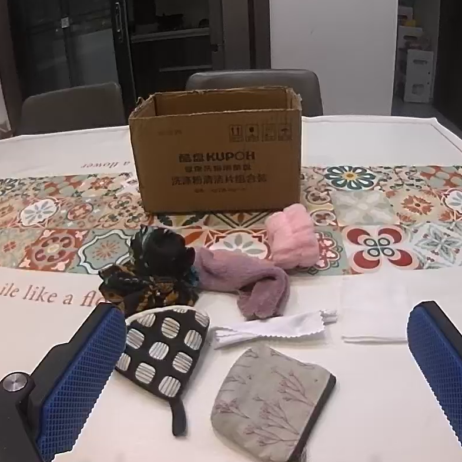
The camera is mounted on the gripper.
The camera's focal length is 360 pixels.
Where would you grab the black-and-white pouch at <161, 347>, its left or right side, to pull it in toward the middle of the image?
right
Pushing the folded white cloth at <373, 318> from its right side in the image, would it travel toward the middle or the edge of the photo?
the middle
